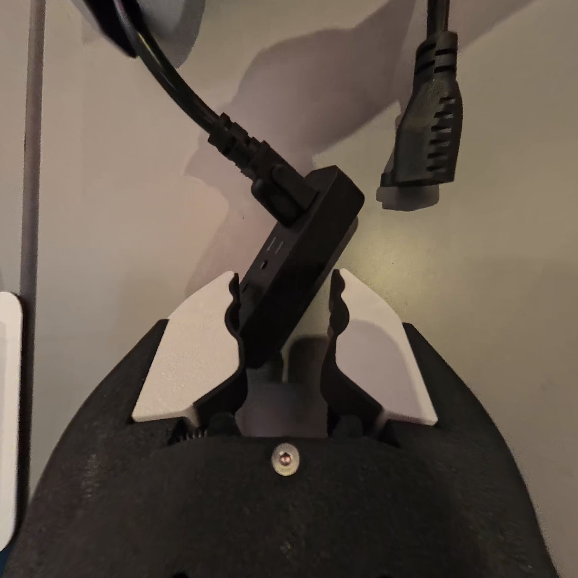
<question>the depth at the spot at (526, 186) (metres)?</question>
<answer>Looks like 0.13 metres.</answer>
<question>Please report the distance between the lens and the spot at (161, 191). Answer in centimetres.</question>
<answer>It's 20 centimetres away.</answer>
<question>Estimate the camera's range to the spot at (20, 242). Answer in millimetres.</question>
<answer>Depth: 240 millimetres.</answer>
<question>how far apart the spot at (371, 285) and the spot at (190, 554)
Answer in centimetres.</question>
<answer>I get 14 centimetres.</answer>
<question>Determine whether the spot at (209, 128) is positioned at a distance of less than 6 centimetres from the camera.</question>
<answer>Nope.</answer>
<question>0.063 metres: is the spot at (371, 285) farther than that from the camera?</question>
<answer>Yep.</answer>
